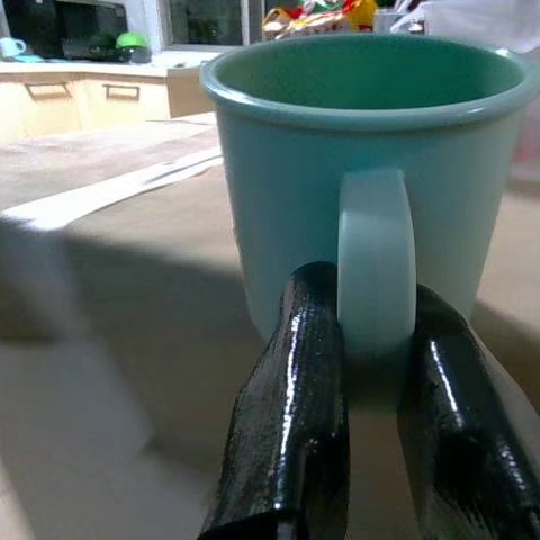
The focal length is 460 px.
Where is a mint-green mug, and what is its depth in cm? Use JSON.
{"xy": [368, 145], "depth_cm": 8.3}
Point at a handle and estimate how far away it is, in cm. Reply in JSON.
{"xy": [376, 242], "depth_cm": 7.0}
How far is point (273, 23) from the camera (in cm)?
60.2
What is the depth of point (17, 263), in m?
0.235
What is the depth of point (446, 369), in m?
0.061
